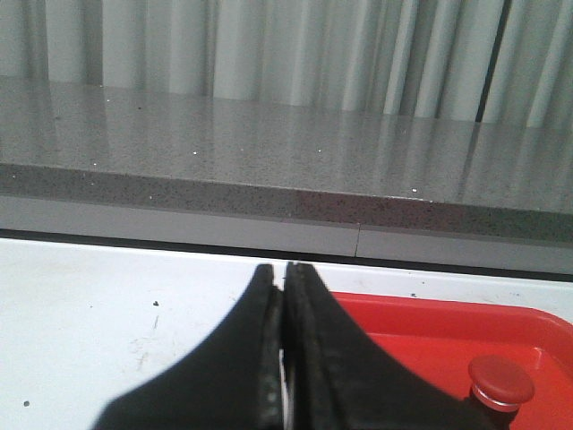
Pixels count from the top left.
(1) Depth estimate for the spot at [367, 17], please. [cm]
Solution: roughly 102cm
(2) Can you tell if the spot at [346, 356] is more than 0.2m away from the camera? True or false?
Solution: false
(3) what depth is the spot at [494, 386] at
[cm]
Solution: roughly 27cm
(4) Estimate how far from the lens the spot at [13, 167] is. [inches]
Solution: roughly 20in
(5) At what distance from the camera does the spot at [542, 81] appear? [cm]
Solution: roughly 111cm
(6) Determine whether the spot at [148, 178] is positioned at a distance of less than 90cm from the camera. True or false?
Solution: true
